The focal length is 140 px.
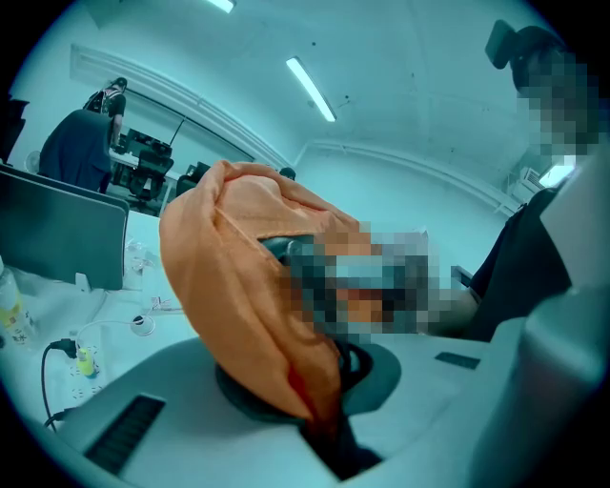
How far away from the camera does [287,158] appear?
107.78 inches

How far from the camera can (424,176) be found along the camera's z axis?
1.769 m

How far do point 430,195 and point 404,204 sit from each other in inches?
17.54

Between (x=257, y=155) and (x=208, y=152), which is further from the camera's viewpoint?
(x=257, y=155)

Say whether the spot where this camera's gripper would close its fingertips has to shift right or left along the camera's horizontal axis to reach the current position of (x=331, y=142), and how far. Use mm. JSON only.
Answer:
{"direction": "right", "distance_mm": 524}

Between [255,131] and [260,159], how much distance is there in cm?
76.1

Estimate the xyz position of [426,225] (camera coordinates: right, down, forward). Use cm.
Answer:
(172.3, -27.5, 167.4)

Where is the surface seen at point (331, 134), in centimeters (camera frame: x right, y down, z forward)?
(55.1, -230.6, 255.7)

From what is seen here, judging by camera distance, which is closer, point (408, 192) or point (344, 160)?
point (408, 192)

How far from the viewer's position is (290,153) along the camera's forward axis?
2.736 meters

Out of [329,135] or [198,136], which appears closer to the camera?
[198,136]

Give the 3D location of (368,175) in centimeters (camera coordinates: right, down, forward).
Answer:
(108.7, -118.4, 221.0)

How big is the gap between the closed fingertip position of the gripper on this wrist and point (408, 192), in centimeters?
252.1

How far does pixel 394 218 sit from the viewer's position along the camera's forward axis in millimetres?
1906

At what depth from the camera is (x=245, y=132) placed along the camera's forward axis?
200.2 centimetres

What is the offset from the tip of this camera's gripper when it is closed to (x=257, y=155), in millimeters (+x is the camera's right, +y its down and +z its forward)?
(-997, -1932, 2561)

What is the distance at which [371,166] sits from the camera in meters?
2.219

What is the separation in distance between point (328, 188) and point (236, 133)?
196.5 cm

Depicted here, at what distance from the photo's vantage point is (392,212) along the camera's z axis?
1936 millimetres

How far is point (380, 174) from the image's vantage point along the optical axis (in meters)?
2.115

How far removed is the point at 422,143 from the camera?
1.633m

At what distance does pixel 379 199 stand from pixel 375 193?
5.71 inches

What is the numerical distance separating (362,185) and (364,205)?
0.382 m

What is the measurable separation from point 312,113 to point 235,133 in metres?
1.450
